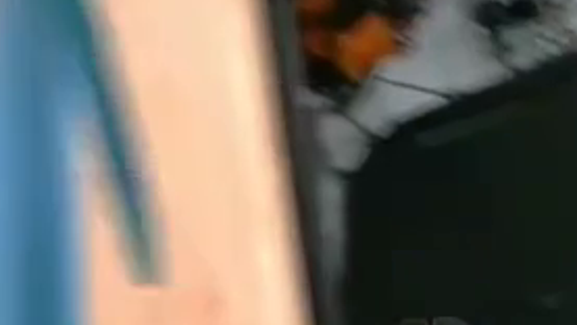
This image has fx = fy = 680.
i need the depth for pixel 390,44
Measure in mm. Pixel 390,44 lies at roughly 2847 mm from the camera.
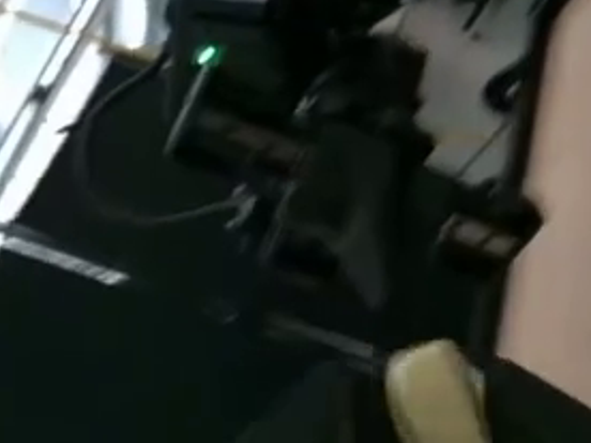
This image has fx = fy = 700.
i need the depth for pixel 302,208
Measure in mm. Pixel 302,208 lies at roughly 311 mm from the camera.
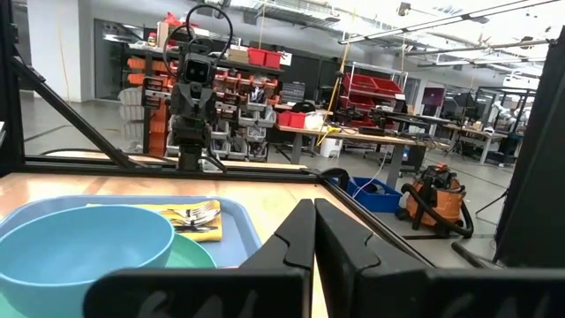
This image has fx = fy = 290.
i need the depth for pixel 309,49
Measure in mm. Pixel 309,49 lies at roughly 5300 mm from the camera.
